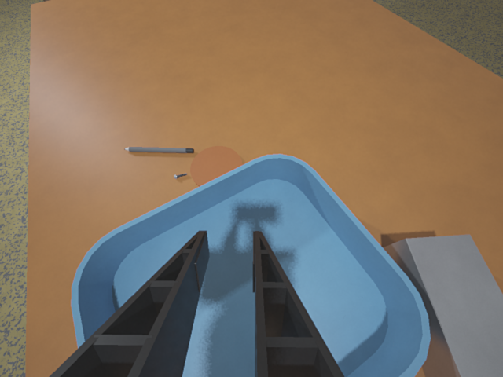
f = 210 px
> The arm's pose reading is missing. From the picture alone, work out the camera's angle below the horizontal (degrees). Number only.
62
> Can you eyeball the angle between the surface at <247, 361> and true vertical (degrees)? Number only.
90
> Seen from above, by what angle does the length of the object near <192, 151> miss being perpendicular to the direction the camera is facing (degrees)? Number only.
3
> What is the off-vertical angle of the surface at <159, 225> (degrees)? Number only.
0
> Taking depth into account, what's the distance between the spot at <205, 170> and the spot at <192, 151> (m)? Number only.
0.04
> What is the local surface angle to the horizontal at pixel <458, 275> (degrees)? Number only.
0
